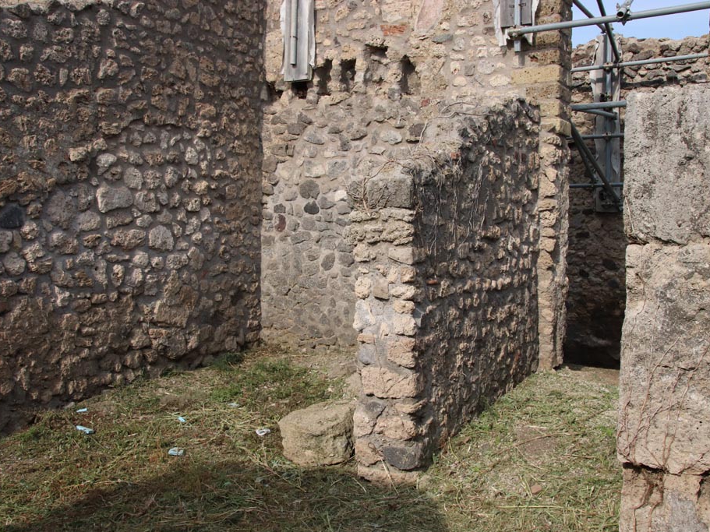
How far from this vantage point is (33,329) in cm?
517

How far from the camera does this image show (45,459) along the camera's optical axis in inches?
186

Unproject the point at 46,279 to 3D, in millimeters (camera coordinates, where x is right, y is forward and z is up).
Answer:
(-2317, 5275, -99)

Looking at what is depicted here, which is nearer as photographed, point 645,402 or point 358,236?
point 645,402

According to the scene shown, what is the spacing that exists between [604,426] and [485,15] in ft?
11.4

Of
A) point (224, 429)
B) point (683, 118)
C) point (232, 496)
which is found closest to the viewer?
point (683, 118)

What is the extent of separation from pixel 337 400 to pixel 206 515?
1784mm

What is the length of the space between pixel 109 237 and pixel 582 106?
485 centimetres

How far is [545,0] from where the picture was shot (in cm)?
586

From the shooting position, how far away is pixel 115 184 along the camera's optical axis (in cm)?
577

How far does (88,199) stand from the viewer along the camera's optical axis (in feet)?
18.2

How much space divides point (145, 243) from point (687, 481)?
4.63m

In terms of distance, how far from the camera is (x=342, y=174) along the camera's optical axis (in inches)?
271

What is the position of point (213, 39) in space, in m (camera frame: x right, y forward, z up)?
(-1.34, 6.64, 2.14)

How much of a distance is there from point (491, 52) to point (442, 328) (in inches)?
108

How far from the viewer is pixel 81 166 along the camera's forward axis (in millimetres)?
5483

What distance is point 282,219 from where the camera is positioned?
727 centimetres

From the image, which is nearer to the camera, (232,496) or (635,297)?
(635,297)

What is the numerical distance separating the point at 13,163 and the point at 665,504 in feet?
15.1

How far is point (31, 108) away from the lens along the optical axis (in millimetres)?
5115

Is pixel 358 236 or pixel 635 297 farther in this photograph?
pixel 358 236

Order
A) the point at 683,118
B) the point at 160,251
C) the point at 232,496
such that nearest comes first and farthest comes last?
the point at 683,118, the point at 232,496, the point at 160,251

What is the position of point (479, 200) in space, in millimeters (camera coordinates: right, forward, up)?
(899, 5084, 472)
